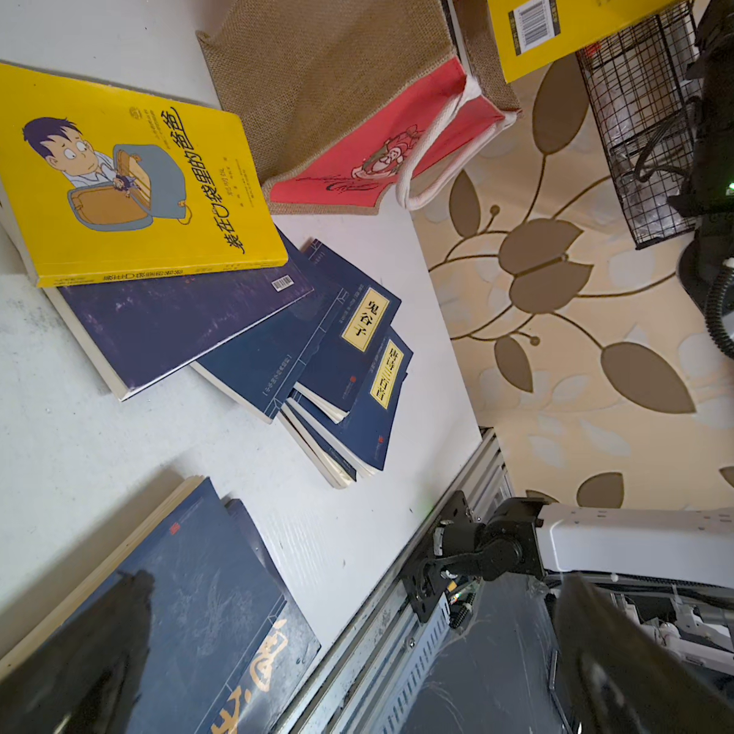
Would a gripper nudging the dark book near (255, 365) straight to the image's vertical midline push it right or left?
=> right
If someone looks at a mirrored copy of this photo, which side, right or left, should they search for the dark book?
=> right
